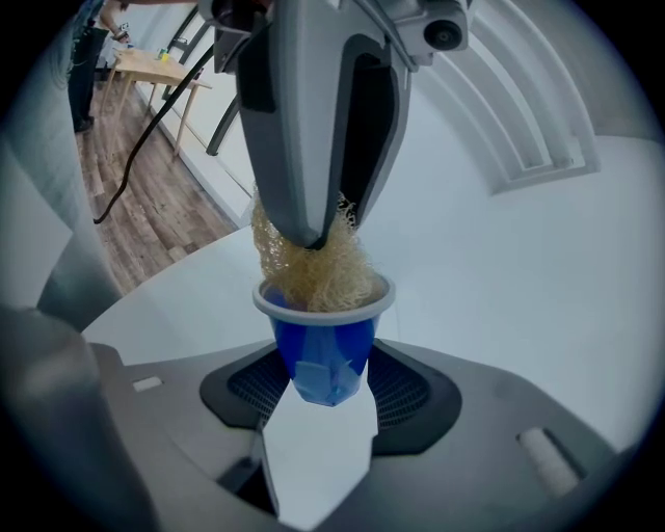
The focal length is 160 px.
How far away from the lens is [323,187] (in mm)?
47

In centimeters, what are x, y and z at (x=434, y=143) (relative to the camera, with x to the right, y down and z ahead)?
(60.3, -67.7, 67.7)

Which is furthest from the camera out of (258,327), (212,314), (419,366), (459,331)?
(459,331)

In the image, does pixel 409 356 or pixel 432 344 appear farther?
pixel 432 344

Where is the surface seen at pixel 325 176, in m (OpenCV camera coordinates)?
(-0.002, -0.026, 0.045)

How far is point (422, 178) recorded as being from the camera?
0.789m

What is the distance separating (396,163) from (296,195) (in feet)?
3.323

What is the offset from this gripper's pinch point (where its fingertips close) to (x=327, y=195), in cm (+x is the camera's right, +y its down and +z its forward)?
(0.6, -7.5, -5.6)

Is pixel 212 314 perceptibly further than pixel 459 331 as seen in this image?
No

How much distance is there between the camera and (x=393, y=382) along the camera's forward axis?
0.206ft

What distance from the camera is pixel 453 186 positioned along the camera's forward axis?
751 mm

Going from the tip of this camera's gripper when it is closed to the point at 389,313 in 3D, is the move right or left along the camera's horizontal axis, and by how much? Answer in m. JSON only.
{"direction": "right", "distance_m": 0.252}

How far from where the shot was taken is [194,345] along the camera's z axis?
14.5cm

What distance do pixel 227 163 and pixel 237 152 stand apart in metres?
0.180

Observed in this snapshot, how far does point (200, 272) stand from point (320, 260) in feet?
0.783

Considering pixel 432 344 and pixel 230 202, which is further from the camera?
pixel 230 202

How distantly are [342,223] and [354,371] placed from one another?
8.1cm

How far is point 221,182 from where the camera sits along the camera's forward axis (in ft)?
3.856

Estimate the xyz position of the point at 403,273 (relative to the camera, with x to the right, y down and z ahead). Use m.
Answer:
(0.427, 0.076, 0.862)

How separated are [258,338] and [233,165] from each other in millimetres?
1710

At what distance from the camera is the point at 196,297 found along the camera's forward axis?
0.584 feet

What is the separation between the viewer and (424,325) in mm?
508

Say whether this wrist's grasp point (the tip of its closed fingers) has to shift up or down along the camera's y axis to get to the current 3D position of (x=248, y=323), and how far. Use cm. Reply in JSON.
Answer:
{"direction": "down", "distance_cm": 4.5}

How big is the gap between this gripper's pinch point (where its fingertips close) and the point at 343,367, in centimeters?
3.7

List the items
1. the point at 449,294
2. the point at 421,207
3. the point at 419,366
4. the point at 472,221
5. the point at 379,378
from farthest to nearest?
the point at 421,207 > the point at 472,221 > the point at 449,294 > the point at 379,378 > the point at 419,366

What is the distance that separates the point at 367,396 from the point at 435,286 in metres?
0.533

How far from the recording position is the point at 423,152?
720 mm
